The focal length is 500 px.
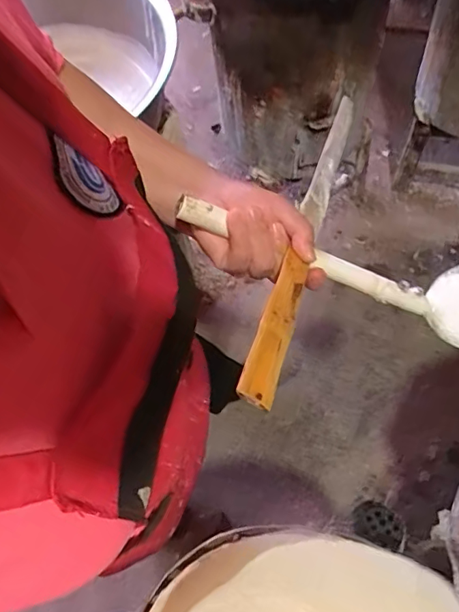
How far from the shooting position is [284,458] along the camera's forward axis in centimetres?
126.7

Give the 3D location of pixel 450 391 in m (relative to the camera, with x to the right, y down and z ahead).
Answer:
(0.582, 0.225, 1.290)

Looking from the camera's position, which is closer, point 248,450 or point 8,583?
point 8,583

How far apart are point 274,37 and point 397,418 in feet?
3.04

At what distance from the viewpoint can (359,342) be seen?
1.37 m

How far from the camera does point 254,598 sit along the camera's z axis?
449mm

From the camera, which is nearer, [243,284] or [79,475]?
[79,475]

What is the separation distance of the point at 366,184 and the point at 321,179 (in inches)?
43.98

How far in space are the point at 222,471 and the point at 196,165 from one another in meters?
0.99

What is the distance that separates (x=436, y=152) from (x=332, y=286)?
72.1cm

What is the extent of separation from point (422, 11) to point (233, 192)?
2.31m

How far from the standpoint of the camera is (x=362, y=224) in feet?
5.34

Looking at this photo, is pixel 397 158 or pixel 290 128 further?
pixel 397 158

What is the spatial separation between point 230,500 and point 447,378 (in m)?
0.65

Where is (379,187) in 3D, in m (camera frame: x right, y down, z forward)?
(0.462, -0.361, 1.550)

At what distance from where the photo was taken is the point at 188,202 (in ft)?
1.30

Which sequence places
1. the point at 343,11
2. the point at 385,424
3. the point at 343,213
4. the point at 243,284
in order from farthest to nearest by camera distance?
the point at 343,213, the point at 243,284, the point at 385,424, the point at 343,11

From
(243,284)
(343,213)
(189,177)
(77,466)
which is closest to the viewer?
(77,466)

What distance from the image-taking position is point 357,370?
135.4 centimetres

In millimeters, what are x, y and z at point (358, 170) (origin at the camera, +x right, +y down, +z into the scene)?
(385, -402, 1506)

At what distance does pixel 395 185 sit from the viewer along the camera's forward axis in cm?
159.0

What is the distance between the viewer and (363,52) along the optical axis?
1.03 meters

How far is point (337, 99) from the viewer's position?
1.13 metres
